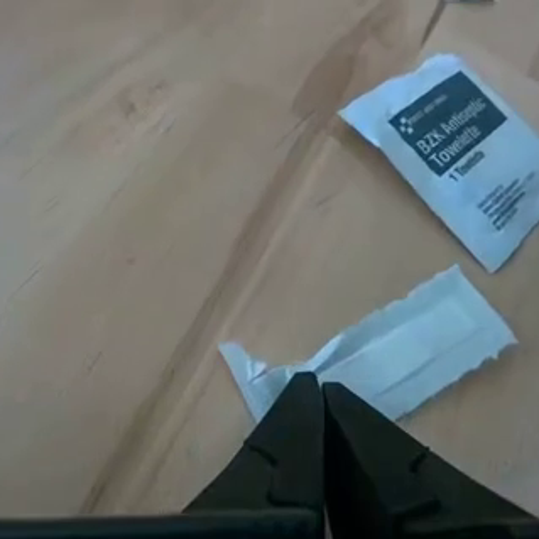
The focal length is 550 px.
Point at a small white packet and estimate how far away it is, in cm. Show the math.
Position in the image: (463, 149)
Edge pixels: (393, 77), (534, 225)
Span in the image = sqrt((534 - 393)^2 + (225 - 77)^2) = 204 px
Real span: about 4.8 cm
Depth = focal length * real span / span in the image = 550 * 4.8 / 204 = 12.9 cm
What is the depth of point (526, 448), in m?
0.106
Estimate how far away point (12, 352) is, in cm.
9.1
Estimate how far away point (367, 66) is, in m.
0.133
